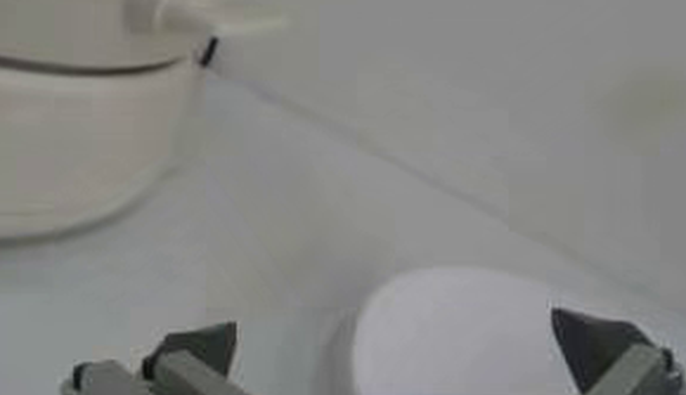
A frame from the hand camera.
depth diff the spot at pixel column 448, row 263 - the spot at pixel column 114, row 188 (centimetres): 15
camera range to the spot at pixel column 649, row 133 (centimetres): 62
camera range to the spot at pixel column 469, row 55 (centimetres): 64
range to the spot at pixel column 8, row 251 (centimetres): 35
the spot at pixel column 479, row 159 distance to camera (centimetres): 66
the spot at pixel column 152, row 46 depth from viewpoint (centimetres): 34
